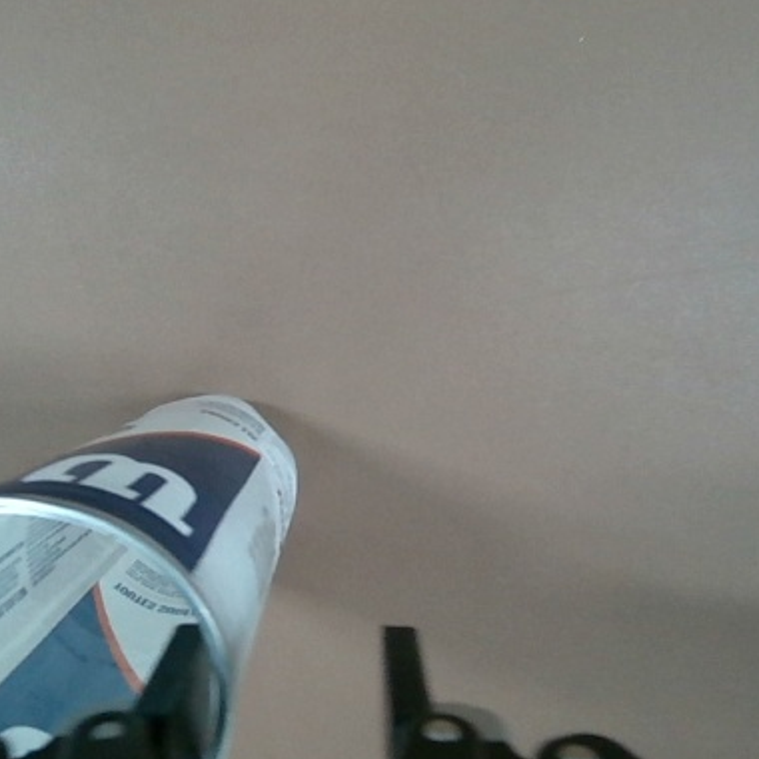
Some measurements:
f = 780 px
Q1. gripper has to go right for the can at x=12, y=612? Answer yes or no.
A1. No

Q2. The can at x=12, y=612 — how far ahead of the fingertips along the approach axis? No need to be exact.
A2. 4 cm

